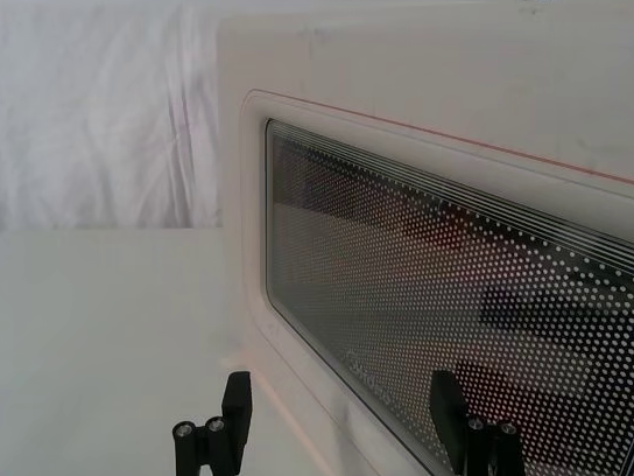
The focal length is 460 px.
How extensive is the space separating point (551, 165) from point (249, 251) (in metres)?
0.229

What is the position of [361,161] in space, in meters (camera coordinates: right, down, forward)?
(0.020, -0.034, 0.206)

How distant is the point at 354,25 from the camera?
0.612 feet

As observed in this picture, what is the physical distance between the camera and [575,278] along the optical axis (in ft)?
0.461

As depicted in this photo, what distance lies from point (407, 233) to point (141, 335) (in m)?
0.310

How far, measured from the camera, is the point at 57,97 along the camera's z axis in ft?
2.042

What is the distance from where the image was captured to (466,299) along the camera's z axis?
17.8cm

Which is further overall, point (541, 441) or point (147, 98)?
point (147, 98)

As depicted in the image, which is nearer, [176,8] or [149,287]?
[149,287]

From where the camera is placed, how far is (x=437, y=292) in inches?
7.34

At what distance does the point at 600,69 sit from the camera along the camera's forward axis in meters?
0.112

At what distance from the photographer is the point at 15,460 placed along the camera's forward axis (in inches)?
11.71

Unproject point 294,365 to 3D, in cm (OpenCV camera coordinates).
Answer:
(-1.5, 8.3, 30.2)

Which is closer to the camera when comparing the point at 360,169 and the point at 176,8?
the point at 360,169

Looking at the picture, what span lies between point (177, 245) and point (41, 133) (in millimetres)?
267

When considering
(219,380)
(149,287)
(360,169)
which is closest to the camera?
(360,169)

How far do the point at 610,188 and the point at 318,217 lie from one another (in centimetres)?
15.1

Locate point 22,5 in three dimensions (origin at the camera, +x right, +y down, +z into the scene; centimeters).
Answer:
(-37.8, -29.9, 57.9)

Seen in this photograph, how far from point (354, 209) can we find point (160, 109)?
0.511m

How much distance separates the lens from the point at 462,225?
173 millimetres

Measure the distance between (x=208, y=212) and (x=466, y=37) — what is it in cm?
59.9

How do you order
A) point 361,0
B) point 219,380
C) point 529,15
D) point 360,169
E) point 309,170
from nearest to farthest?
point 529,15 → point 360,169 → point 309,170 → point 219,380 → point 361,0

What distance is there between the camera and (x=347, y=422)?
255 mm
